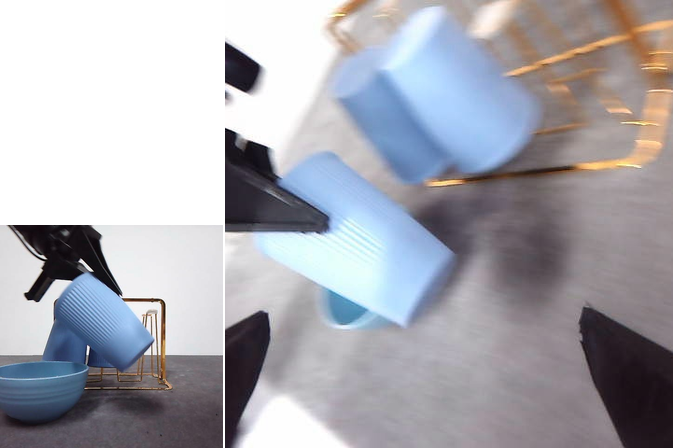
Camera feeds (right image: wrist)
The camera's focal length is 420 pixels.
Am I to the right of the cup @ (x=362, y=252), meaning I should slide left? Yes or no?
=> Yes
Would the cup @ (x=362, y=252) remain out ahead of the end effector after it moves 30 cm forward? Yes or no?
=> No
